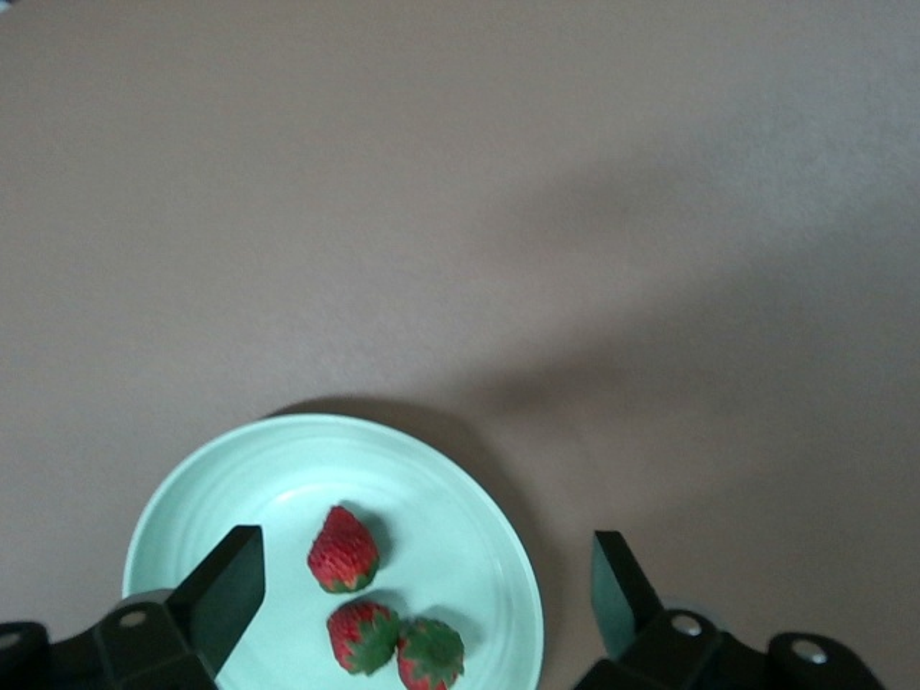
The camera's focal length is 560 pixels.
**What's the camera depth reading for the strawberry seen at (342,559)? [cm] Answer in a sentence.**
As far as I can tell, the strawberry seen at (342,559) is 24.6 cm from the camera.

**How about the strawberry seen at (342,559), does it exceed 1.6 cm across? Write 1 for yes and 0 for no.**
1

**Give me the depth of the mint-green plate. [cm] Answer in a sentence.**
Looking through the camera, the mint-green plate is about 26.5 cm away.

